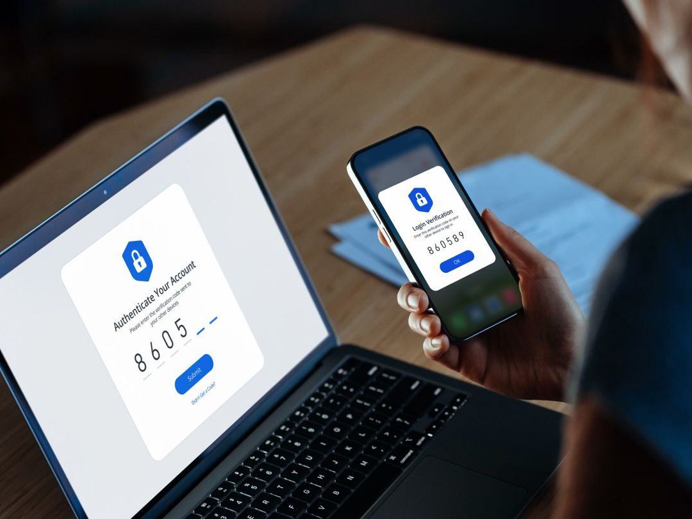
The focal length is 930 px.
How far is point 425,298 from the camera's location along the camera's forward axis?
0.93m

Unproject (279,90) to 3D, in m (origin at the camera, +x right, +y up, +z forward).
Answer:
(-0.11, 0.28, 1.53)

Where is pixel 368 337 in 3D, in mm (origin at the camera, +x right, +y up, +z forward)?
(25, -90, 1074)

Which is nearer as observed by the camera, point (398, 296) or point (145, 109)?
point (398, 296)

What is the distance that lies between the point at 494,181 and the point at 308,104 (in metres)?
0.36

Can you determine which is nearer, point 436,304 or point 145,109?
point 436,304

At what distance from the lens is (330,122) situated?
4.75ft

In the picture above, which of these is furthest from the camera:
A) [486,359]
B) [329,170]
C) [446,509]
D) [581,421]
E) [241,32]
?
[241,32]

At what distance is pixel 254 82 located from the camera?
1555mm

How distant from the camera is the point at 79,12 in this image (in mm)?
3568

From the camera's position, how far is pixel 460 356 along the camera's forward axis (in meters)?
0.98

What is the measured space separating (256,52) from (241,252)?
253 cm

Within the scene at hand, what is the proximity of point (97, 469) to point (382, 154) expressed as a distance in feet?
1.39

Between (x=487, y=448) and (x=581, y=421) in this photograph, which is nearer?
(x=581, y=421)

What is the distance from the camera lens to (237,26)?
11.5 feet

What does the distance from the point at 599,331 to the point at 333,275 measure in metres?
0.75

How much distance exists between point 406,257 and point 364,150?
0.12m

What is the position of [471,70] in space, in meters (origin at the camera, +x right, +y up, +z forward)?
(0.21, 0.31, 1.55)

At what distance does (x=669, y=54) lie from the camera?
2.30ft

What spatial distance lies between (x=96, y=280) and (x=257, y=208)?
0.72 feet

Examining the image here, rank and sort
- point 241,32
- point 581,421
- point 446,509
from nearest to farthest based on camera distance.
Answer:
point 581,421
point 446,509
point 241,32

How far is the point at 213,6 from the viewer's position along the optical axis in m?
3.58

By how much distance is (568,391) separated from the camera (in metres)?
0.92
